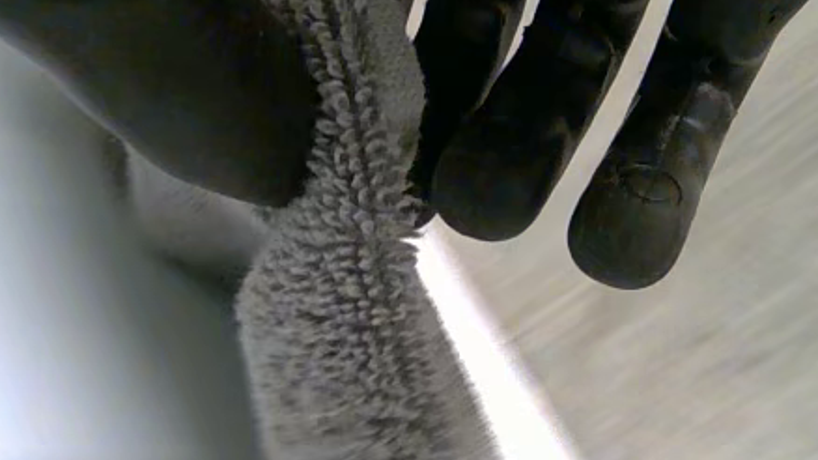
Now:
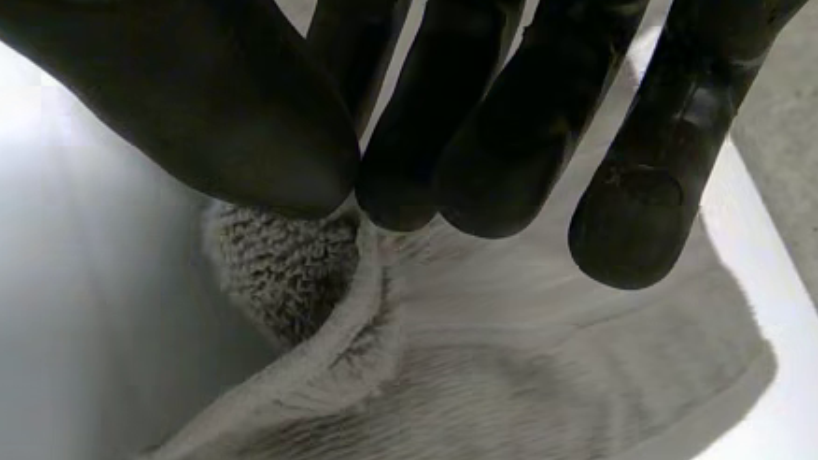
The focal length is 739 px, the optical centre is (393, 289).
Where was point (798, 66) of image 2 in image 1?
[614, 386]
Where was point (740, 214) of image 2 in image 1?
out of view
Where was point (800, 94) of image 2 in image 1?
[621, 411]
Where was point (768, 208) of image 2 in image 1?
out of view
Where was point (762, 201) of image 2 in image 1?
out of view
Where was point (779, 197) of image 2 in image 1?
out of view
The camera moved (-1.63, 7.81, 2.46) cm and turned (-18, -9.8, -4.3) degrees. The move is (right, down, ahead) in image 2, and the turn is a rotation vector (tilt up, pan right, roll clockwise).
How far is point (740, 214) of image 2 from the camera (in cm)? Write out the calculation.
Same point in image 1: out of view, so can't triangulate
Depth by eye ~ 54.2 cm
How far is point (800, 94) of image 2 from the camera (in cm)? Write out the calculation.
Same point in image 1: (621, 411)
Lens distortion: small
Without the rotation = (621, 411) rotated by (18, 9.8, 4.3) degrees = (766, 200)
Parallax in y = 200 - 94 = 106 px
Pixels from centre = 200 - 289 = -89 px
Depth = (focal length * move down - pixels from centre * move ahead) / parallax = (739 * 7.81 - (-89) * 2.46) / 106 = (5771.59 - (-218.94)) / 106 = 5990.53 / 106 = 56.5 cm
